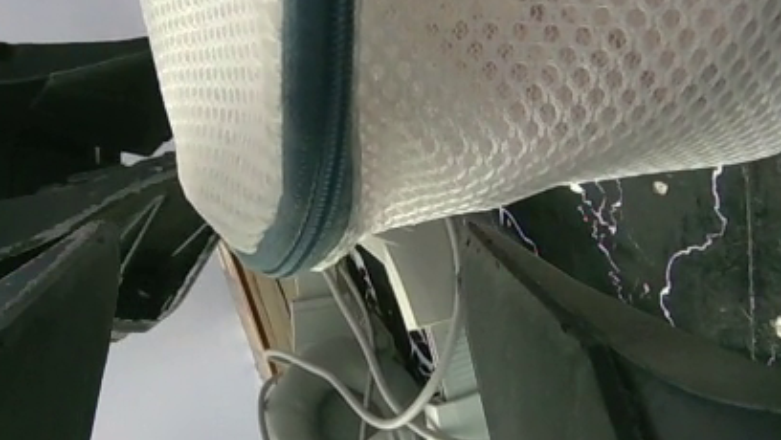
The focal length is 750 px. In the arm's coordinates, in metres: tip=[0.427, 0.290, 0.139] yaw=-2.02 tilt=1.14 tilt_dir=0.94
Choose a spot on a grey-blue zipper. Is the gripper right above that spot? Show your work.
Grey-blue zipper: at (326, 110)
Spot straight below the gripper: (732, 78)
Gap right in the picture: about 0.014 m (measured in the arm's xy plane; from this camera angle, the point appears left of the landing spot)
Gap up in the picture: about 0.041 m (measured in the arm's xy plane; from this camera angle, the point appears below the landing spot)
Picture right, in the arm's axes = (cos(yaw), sin(yaw)) = (cos(-2.02), sin(-2.02)) = (-0.434, -0.901)
Picture up, in the arm's axes = (-sin(yaw), cos(yaw)) = (0.901, -0.434)
Move = gap right * picture right + gap up * picture up = 0.014 * (-0.434, -0.901) + 0.041 * (0.901, -0.434) = (0.031, -0.030) m
Target = tip + move = (0.427, 0.290) + (0.031, -0.030) = (0.458, 0.260) m
Length of the move = sqrt(0.031^2 + (-0.030)^2) = 0.043 m
Lined up (within 0.02 m)? 0.043 >= 0.02, so no
